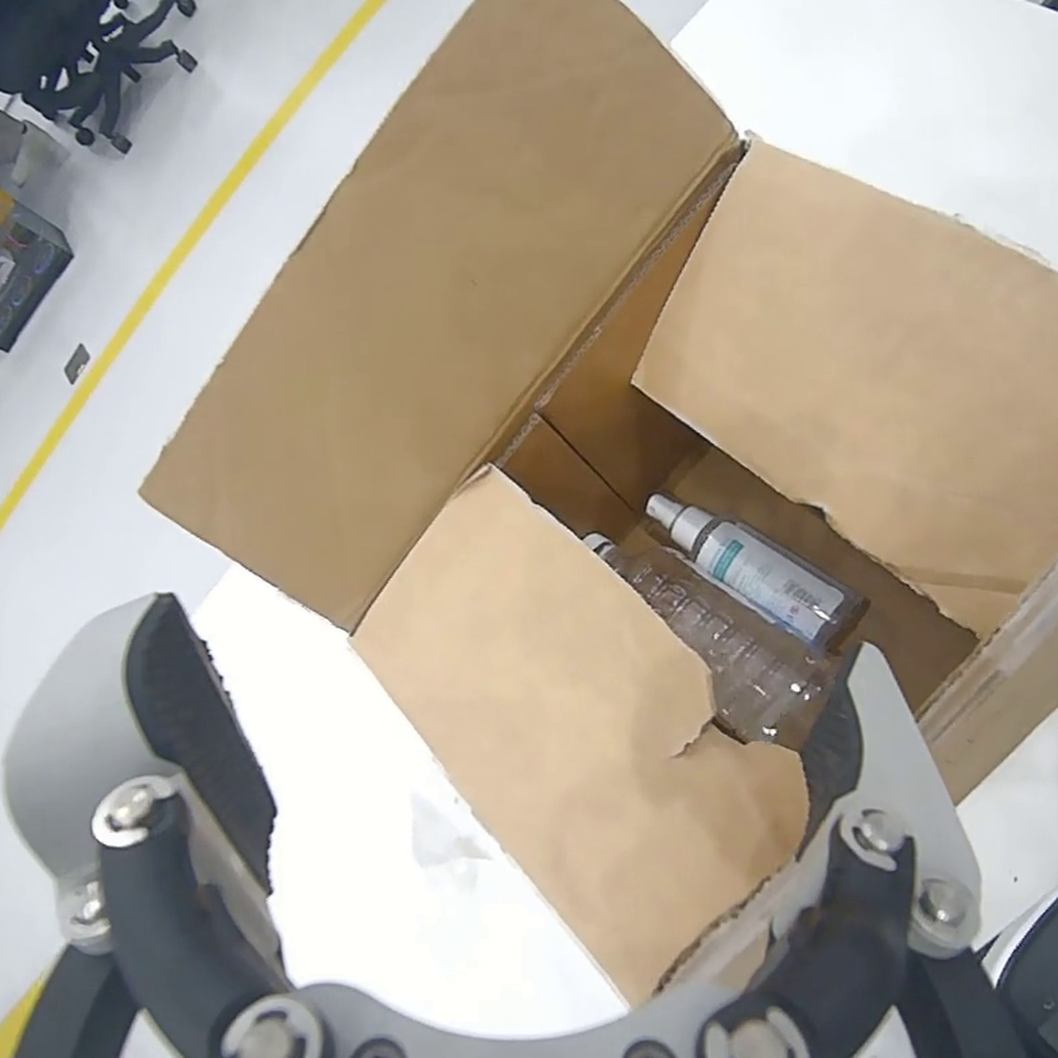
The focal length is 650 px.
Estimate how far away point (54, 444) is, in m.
1.960
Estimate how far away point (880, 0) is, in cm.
43.7
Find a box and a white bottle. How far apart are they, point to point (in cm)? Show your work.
Box: at (558, 298), depth ≈ 30.2 cm
White bottle: at (725, 550), depth ≈ 37.7 cm
Gap in the image plane ≈ 15.2 cm
Depth gap = 37.7 - 30.2 = 7.5 cm
Total distance = sqrt(gap in the image plane^2 + depth gap^2) = sqrt(15.2^2 + 7.5^2) = 16.9 cm
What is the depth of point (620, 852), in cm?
24.6
